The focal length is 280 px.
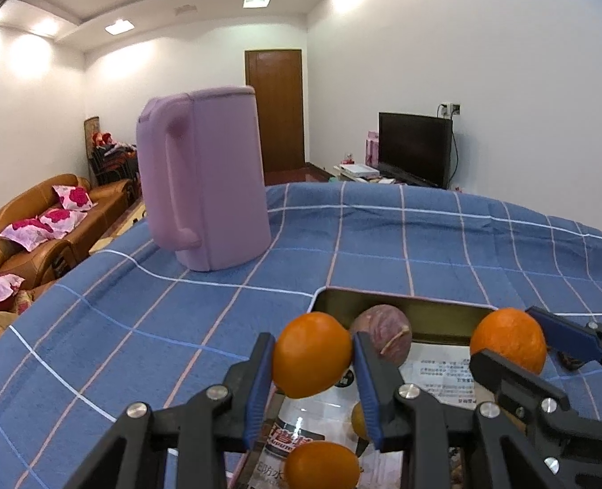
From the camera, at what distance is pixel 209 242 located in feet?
1.00

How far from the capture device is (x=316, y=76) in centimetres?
340.3

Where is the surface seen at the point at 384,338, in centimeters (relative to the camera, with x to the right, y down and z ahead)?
(5.1, 5.8, 15.6)

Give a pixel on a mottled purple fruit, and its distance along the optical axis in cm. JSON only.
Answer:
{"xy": [383, 328], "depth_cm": 16.0}

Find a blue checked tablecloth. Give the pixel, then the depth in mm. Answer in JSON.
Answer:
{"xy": [410, 243], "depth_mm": 344}

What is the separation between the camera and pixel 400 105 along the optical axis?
187.7 centimetres

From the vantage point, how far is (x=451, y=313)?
180 millimetres

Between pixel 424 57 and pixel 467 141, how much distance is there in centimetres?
72.7

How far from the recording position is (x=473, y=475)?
41mm

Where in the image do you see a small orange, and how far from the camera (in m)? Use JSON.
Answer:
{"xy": [312, 354], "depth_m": 0.101}

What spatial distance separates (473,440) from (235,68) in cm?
441.5

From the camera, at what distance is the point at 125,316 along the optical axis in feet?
0.78

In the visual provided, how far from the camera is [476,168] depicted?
130.2 centimetres

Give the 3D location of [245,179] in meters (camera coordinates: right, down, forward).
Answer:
(-0.066, -0.078, 0.313)

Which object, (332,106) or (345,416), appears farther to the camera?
(332,106)

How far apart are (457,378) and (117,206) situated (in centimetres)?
303.7

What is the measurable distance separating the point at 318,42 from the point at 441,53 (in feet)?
8.09

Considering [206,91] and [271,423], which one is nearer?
[271,423]

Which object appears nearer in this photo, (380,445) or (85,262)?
(380,445)

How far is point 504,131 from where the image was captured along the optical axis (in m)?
1.04

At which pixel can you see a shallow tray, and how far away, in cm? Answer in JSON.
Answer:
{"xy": [410, 309], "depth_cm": 19.0}
